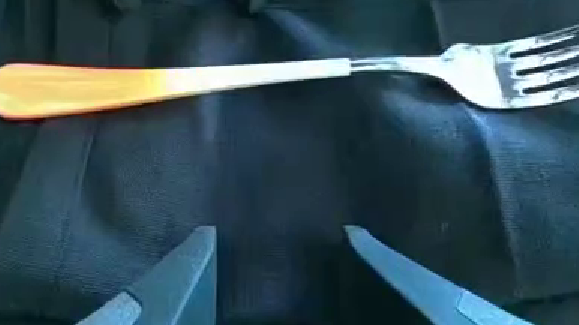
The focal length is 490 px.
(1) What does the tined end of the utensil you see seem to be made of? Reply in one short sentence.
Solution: It seems to be made of shiny metal.
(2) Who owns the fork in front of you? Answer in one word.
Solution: Unknown
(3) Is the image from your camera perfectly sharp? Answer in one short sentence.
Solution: No, it looks a little soft and blurry.
(4) Distance of the fork near (360, 71) from the lens, in mm?
Solution: 133 millimeters
(5) depth from camera for the point at (494, 140)
(Unit: mm)
Solution: 120 millimeters
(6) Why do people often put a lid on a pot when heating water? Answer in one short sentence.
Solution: A lid traps heat, so the water boils faster.
(7) How far into the scene is the point at (342, 256), counting from the camera, in mm?
Solution: 104 millimeters
